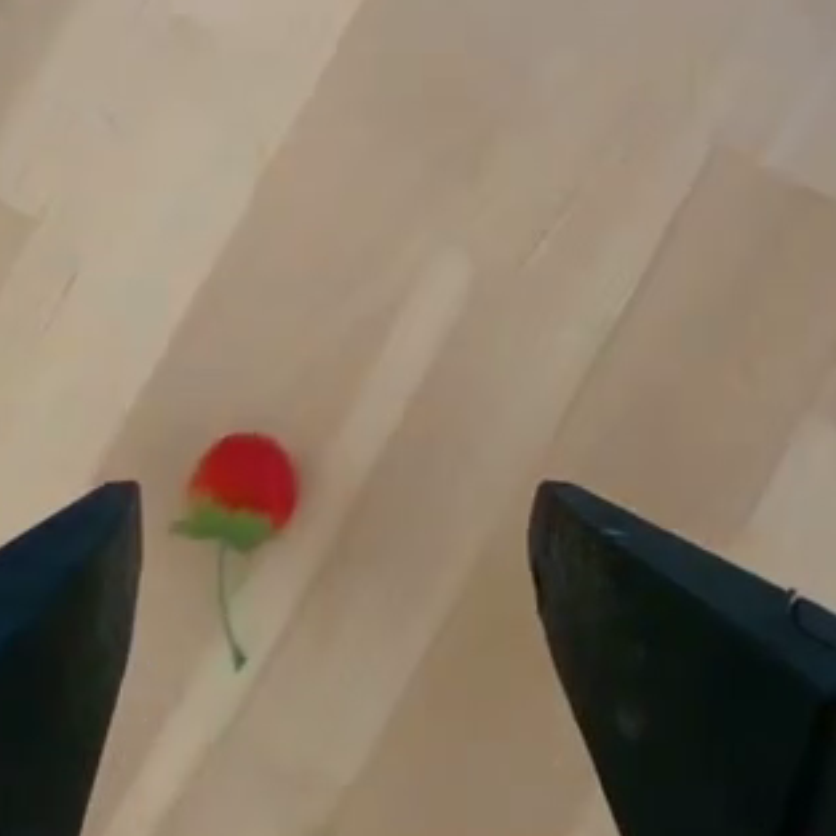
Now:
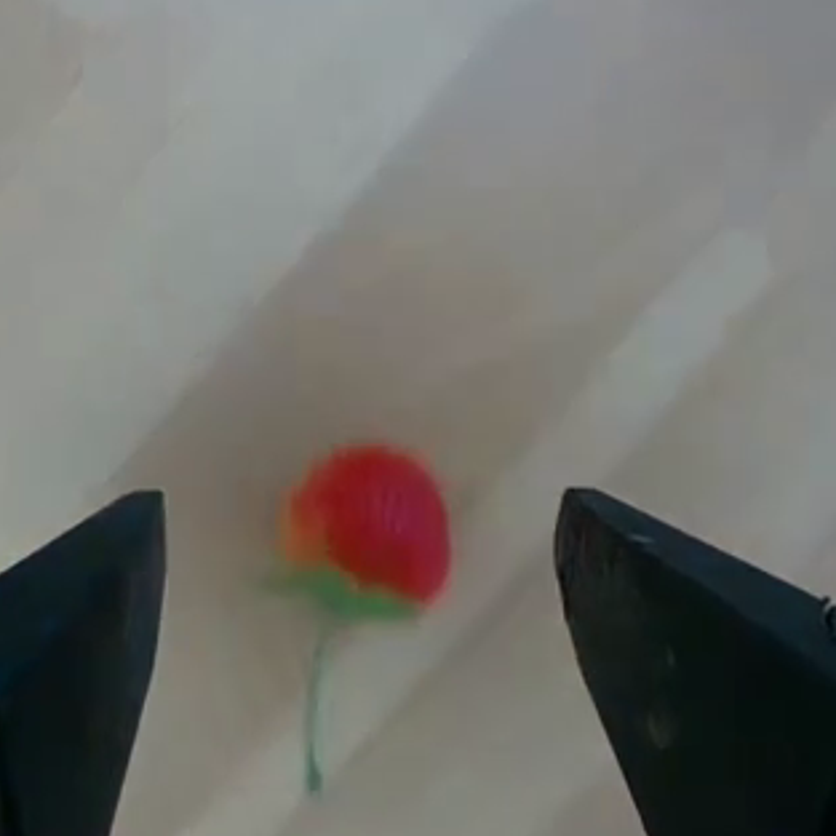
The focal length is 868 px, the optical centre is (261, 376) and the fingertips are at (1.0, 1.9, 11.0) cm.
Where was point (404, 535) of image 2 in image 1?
[262, 483]
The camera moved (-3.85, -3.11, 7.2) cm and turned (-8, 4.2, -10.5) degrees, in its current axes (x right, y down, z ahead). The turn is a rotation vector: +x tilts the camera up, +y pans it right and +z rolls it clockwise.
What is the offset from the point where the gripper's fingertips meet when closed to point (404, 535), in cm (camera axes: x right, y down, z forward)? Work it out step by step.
Match in image 1: (262, 483)
Lens distortion: small
Corrected for the turn = (262, 483) rotated by (8, -4.2, 10.5) degrees = (190, 355)
Disparity in x = 190 − 404 = -214 px
Pixels from centre = 190 − 261 = -71 px
Depth = (focal length × move right − pixels from centre × move ahead) / disparity = (868 × (-3.85) − (-71) × 7.2) / (-214) = (-3341.8 − (-511.2)) / (-214) = -2830.6 / (-214) = 13.2 cm
Right of the camera = (x − centre x) × depth / focal length = (404 − 261) × 13.2 / 868 = 2.2 cm
Down from the camera = (y − centre y) × depth / focal length = (535 − 376) × 13.2 / 868 = 2.4 cm
From the fingertips = (right, down, depth) − fingertips = (2.2, 2.4, 13.2) − (1.0, 1.9, 11.0) = (1.2, 0.5, 2.2) cm
Is that point where the fingertips would close? no
